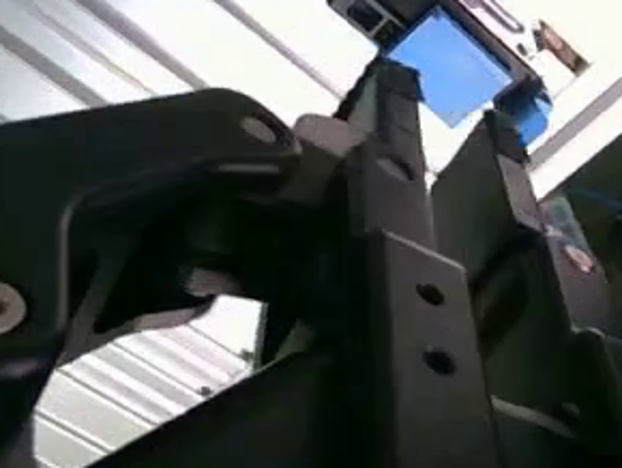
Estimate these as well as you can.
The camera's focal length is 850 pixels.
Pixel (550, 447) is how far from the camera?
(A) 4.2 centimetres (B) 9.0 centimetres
B

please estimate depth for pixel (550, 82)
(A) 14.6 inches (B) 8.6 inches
A

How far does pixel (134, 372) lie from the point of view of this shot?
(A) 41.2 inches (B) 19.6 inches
B

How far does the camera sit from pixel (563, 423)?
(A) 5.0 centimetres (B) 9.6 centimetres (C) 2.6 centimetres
B

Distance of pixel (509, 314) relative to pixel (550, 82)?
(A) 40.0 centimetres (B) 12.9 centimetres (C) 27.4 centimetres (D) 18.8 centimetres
C

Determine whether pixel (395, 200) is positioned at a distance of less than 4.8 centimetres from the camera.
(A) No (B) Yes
A

